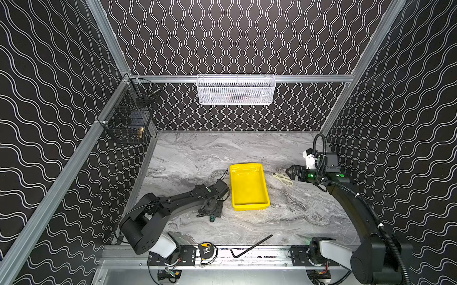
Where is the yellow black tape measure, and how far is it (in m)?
(206, 249), 0.750 m
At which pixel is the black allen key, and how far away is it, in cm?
(255, 245), 78.3 cm
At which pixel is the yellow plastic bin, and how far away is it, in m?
(249, 189), 0.940 m
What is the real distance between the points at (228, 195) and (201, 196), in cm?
17.6
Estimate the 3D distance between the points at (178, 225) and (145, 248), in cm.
41.4
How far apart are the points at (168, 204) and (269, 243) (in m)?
0.534
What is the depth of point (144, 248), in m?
0.447
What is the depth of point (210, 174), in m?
1.019
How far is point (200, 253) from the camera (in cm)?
74.5
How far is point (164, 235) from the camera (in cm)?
57.4
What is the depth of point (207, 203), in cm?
63.9
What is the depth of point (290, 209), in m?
0.892
